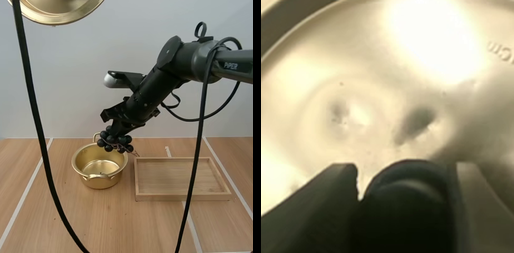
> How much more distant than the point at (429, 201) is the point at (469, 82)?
The point at (469, 82) sits deeper in the scene than the point at (429, 201), by 0.026 m.
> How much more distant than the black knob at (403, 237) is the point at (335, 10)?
The point at (335, 10) sits deeper in the scene than the black knob at (403, 237), by 0.035 m.
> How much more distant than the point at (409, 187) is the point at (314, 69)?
The point at (314, 69) sits deeper in the scene than the point at (409, 187), by 0.035 m.
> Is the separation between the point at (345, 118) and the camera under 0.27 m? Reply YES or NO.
YES
